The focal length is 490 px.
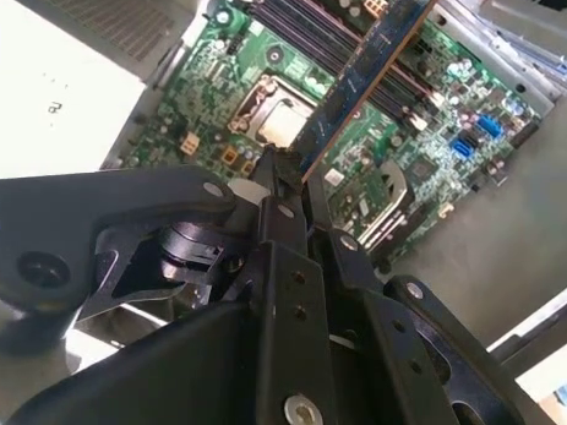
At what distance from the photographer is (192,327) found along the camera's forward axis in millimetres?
78

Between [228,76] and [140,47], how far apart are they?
122 mm

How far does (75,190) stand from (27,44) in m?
0.144

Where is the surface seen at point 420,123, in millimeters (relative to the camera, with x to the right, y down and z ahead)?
(98, -64, 348)

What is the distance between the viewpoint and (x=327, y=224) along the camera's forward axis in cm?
13.5

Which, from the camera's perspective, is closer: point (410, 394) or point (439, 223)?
point (410, 394)

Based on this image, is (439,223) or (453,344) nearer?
(453,344)

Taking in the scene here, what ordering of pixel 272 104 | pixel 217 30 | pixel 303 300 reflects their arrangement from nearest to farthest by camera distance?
pixel 303 300 → pixel 217 30 → pixel 272 104

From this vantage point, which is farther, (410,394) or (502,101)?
(502,101)

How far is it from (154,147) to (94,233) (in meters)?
0.308

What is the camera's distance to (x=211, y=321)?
0.081 metres

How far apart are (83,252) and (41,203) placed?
0.040ft

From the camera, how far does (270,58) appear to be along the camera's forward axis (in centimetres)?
33.9

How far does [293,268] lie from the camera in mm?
94

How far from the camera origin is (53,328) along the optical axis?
6.5 cm

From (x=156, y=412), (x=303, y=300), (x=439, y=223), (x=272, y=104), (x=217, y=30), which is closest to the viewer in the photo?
(x=156, y=412)

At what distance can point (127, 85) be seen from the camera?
0.203m

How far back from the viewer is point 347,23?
31.4 cm

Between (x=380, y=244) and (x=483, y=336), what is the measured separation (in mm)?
120

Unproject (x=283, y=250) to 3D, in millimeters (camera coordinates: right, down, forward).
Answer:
(0, 8, 101)

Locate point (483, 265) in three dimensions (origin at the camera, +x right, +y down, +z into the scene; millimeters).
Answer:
(145, 38, 354)

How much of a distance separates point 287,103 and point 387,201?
10.2 cm

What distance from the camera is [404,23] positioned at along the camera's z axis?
140 millimetres
